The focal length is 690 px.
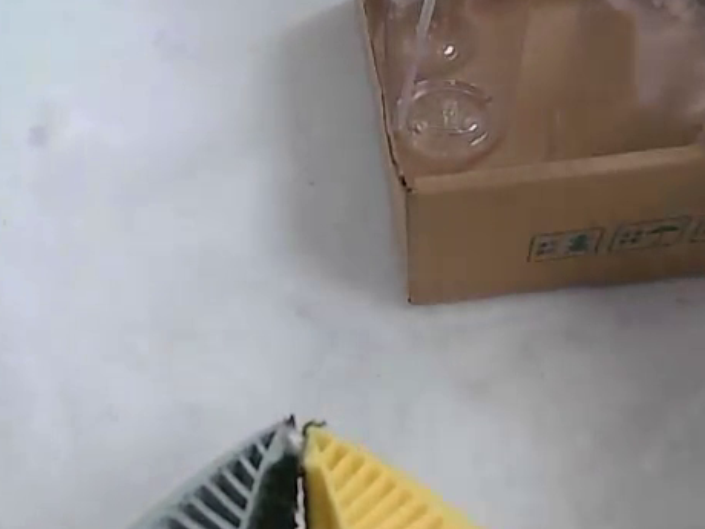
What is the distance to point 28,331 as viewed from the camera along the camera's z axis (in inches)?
10.01

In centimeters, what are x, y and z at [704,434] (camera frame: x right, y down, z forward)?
(10.9, 5.3, 21.3)

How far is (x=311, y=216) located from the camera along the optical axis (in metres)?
0.27

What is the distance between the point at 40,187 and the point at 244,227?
0.09 m

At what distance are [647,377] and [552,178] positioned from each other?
0.08 meters

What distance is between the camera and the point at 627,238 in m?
0.22

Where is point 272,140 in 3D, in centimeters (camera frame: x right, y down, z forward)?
(-3.4, -5.2, 29.4)

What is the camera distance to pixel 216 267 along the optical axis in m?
0.26

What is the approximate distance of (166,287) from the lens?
0.847ft

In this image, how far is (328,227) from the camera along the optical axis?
10.50 inches

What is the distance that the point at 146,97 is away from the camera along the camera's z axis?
315 mm

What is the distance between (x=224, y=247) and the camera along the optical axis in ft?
0.87

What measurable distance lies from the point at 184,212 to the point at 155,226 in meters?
0.01

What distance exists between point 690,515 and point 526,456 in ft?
0.16

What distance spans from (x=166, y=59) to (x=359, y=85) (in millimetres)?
93

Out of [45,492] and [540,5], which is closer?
[45,492]

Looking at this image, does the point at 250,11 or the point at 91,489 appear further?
the point at 250,11

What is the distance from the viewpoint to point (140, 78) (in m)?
0.32

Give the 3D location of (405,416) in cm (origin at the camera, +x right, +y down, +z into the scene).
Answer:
(1.7, 5.0, 22.5)

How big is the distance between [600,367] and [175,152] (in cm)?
18.8
